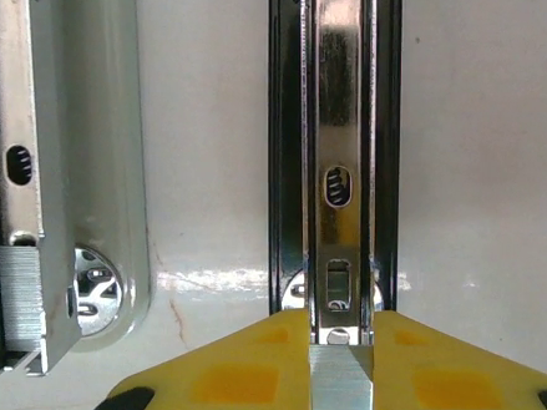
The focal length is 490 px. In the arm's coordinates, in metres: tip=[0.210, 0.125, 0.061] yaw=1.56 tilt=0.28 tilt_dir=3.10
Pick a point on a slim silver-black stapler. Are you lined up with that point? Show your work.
Slim silver-black stapler: at (338, 87)
Going straight down, the gripper lands at: (344, 315)
Gap right in the image ≈ -0.002 m
Gap up in the image ≈ 0.047 m
Image right, in the arm's axes = (cos(yaw), sin(yaw)) = (cos(1.56), sin(1.56)) = (0.011, 1.000)
Image up, in the arm's axes = (-sin(yaw), cos(yaw)) = (-1.000, 0.011)
Move = gap right × image right + gap up × image up = -0.002 × (0.011, 1.000) + 0.047 × (-1.000, 0.011) = (-0.047, -0.001) m
Goal = tip + move = (0.210, 0.125) + (-0.047, -0.001) = (0.163, 0.124) m
Distance to move = √((-0.047)² + (-0.001)²) = 0.047 m
Lined up (within 0.02 m)? 0.047 ≥ 0.02, so no
